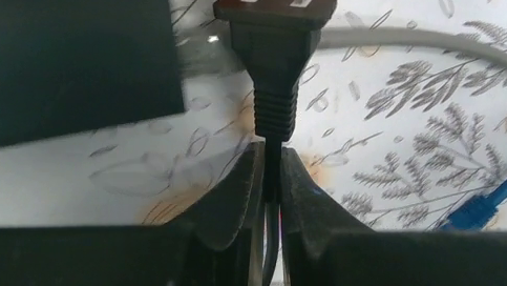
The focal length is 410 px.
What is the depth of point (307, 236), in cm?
7.2
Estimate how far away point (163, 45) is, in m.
0.099
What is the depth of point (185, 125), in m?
0.138
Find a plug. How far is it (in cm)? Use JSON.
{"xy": [276, 23], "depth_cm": 9.7}
